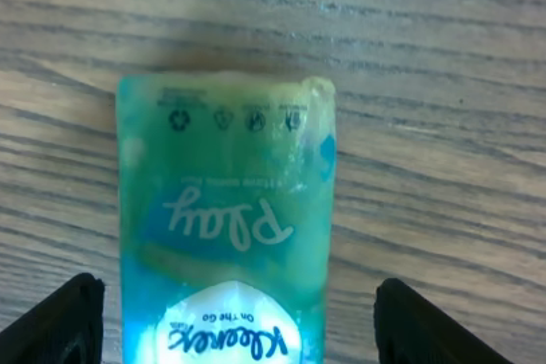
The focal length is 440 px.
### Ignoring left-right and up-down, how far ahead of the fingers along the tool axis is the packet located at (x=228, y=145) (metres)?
Something like 0.015 m.

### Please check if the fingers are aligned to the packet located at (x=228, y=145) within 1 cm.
No.

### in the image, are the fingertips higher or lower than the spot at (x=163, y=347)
The fingertips are higher in the image.

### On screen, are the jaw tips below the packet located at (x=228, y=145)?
Yes.

